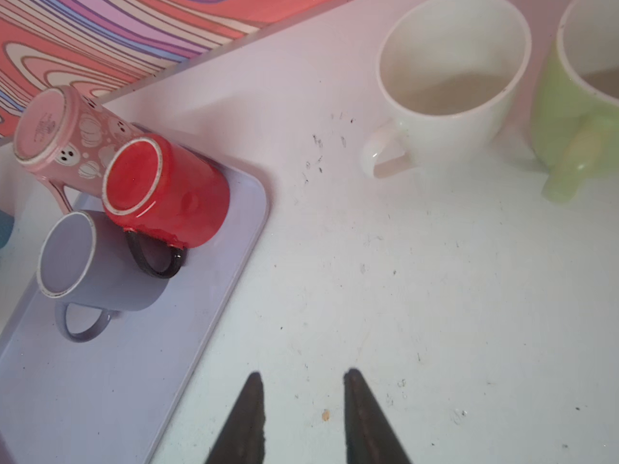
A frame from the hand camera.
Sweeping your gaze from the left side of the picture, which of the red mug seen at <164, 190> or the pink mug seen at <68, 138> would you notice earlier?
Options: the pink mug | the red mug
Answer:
the pink mug
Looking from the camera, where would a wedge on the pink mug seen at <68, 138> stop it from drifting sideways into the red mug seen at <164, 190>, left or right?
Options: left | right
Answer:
right
